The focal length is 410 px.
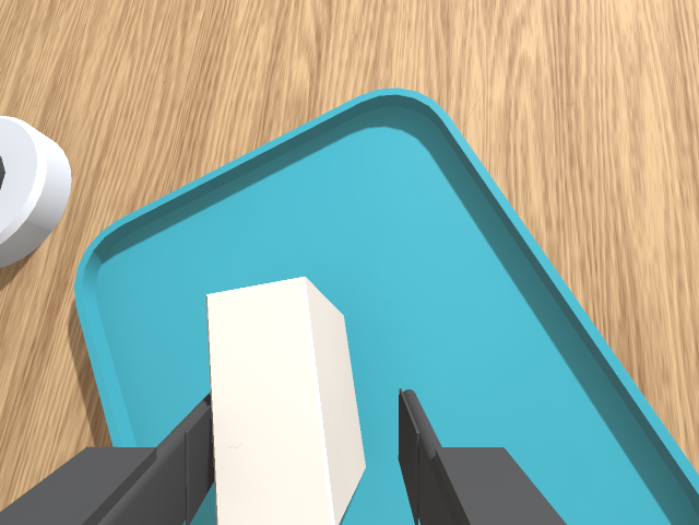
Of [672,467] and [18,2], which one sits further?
[18,2]

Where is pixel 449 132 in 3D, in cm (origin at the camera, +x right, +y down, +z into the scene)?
(5.0, -6.4, 20.3)

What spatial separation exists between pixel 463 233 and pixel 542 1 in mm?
147

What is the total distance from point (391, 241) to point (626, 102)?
0.456ft

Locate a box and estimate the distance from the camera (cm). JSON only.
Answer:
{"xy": [282, 406], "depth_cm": 11.0}

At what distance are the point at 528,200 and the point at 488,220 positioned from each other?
0.023m

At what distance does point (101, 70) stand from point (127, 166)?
77 mm

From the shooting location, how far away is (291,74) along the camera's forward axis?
0.239 m

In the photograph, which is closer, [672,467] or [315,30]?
[672,467]

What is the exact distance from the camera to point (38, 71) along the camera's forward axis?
0.880 ft

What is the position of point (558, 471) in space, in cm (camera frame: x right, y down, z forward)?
(8.4, 8.4, 16.3)

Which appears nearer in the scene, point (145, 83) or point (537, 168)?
point (537, 168)

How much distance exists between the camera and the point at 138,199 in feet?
0.755

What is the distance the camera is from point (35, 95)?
263mm

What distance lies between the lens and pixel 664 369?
0.171 m

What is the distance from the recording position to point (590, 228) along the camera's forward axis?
191mm

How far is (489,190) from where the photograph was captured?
0.191m

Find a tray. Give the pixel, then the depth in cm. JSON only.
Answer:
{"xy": [403, 303], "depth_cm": 19.1}

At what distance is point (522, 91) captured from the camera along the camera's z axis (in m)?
0.216
